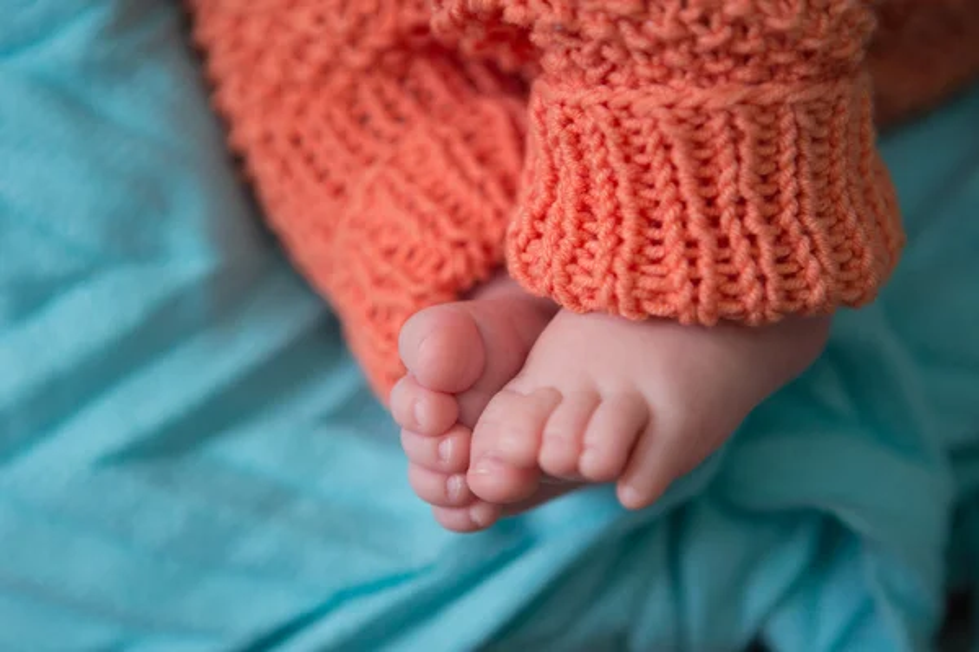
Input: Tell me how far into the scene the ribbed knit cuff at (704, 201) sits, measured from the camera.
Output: From the lens, the ribbed knit cuff at (704, 201) is about 0.234 meters away.
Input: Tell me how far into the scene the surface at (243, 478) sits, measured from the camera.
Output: From the lens, the surface at (243, 478) is about 0.304 meters away.
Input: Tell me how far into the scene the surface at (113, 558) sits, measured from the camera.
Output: From the lens, the surface at (113, 558) is about 0.291 meters away.
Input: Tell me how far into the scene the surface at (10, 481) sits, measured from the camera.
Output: From the lens, the surface at (10, 481) is about 0.288 meters away.
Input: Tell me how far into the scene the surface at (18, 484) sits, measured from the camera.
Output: From the lens, the surface at (18, 484) is about 0.288 meters away.
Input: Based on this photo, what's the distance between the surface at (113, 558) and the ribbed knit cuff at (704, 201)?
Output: The straight-line distance between the surface at (113, 558) and the ribbed knit cuff at (704, 201) is 0.147 meters.
